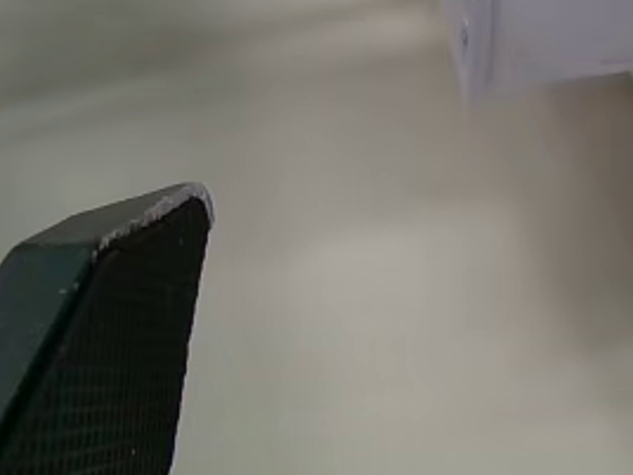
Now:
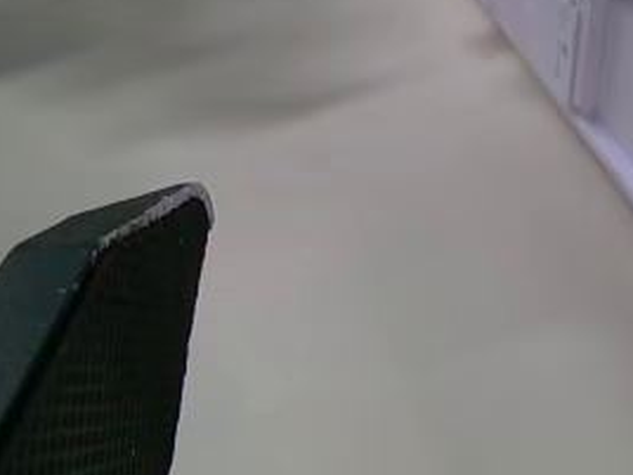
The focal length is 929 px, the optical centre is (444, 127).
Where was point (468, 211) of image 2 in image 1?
[579, 273]
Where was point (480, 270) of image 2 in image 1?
[584, 339]
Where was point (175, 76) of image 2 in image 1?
[303, 80]
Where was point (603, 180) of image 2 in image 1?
out of view
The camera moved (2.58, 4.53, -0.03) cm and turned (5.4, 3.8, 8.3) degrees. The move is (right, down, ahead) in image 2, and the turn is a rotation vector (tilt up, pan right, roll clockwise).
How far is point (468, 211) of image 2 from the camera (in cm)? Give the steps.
In image 1: (579, 273)
Lens distortion: small
Without the rotation = (579, 273) rotated by (-5.4, -3.8, -8.3) degrees = (545, 345)
Disparity in y = 345 - 211 = 134 px
Pixels from centre = 345 - 127 = 218 px
Depth = (focal length * move down - pixels from centre * move ahead) / disparity = (929 * 4.53 - 218 * (-0.03)) / 134 = (4208.37 - (-6.54)) / 134 = 4214.91 / 134 = 31.5 cm
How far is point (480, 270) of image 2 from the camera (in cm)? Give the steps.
In image 1: (584, 339)
Lens distortion: small
Without the rotation = (584, 339) rotated by (-5.4, -3.8, -8.3) degrees = (560, 412)
Disparity in y = 412 - 270 = 142 px
Pixels from centre = 412 - 127 = 285 px
Depth = (focal length * move down - pixels from centre * move ahead) / disparity = (929 * 4.53 - 285 * (-0.03)) / 142 = (4208.37 - (-8.55)) / 142 = 4216.92 / 142 = 29.7 cm
